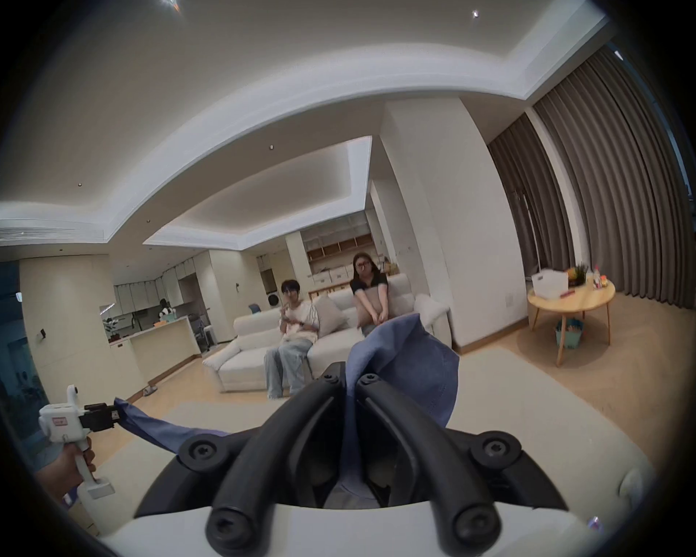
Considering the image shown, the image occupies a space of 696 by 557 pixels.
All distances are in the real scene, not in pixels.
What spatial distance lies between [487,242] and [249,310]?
5.917 metres

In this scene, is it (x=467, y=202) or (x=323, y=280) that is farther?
(x=323, y=280)

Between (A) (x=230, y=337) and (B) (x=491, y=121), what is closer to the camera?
(B) (x=491, y=121)

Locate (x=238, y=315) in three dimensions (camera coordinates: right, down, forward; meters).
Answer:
(-2.912, 0.996, 4.992)

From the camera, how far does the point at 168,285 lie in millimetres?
4546

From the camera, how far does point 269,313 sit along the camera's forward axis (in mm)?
2486

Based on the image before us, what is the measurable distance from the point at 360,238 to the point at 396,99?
410.8 centimetres

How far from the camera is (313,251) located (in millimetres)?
5620

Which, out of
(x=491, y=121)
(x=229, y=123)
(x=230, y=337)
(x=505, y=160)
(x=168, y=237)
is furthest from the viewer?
(x=230, y=337)

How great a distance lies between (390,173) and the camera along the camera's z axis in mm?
3268

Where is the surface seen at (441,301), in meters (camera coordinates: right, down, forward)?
(0.863, 0.210, 1.784)

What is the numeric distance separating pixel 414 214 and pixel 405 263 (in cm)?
174.6

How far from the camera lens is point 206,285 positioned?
14.490ft

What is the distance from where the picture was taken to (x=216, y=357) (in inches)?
78.87

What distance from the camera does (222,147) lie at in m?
1.373

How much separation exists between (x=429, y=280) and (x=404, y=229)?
1.713 meters

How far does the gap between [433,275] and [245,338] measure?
7.784 ft

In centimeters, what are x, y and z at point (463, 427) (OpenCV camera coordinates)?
(34.5, 44.5, 44.8)

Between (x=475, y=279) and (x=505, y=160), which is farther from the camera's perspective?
(x=505, y=160)

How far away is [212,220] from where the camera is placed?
11.385ft

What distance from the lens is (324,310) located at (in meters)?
2.193

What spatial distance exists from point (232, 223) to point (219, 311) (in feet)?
7.067

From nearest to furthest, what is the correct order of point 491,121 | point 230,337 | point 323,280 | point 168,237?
point 491,121 → point 168,237 → point 230,337 → point 323,280
